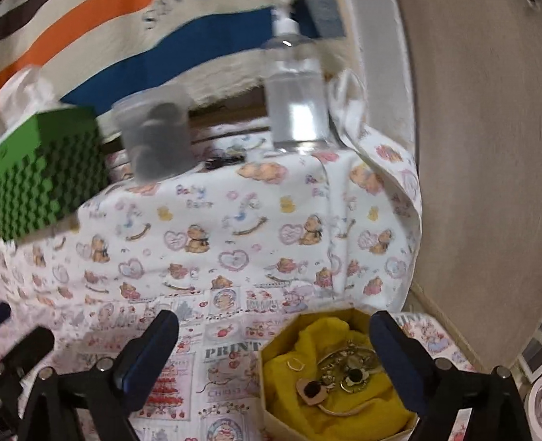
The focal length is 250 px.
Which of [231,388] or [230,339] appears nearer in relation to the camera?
[231,388]

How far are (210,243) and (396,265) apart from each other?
0.243 meters

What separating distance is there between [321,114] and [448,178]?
153 millimetres

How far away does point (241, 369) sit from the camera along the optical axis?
0.567ft

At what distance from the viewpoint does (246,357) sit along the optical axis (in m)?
0.184

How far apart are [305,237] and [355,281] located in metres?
0.100

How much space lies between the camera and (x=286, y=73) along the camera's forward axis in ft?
0.779

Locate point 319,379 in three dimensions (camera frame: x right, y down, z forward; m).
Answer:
(0.036, 0.114, 0.147)

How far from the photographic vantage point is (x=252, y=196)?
9.51 inches

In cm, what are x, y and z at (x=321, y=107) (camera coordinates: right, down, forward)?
(5.6, -12.9, 25.3)

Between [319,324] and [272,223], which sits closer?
[319,324]

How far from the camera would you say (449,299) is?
0.655 feet

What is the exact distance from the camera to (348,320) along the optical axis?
0.191 meters

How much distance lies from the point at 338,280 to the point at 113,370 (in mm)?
251

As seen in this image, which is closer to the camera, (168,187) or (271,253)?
(168,187)

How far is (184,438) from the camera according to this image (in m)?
0.116

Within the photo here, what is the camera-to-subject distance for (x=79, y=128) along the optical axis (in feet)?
0.775

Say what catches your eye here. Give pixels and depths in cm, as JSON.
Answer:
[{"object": "octagonal tan cardboard box", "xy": [300, 425], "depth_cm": 10.1}, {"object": "crumpled yellow cloth", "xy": [356, 409], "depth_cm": 11.7}]
